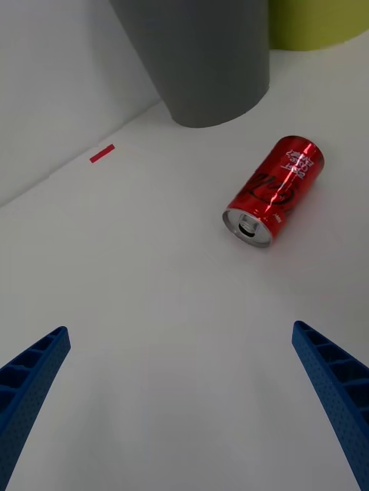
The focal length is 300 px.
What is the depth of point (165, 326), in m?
0.278
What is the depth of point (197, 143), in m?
0.420
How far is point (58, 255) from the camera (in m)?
0.391
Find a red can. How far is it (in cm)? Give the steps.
Position in the image: (265, 203)
Opposite edges: (240, 237), (311, 142)
Apparent span = sqrt((311 - 240)^2 + (237 - 142)^2) = 119 px
Actual span: about 10.9 cm
Distance = focal length * actual span / apparent span = 300 * 10.9 / 119 = 27.5 cm
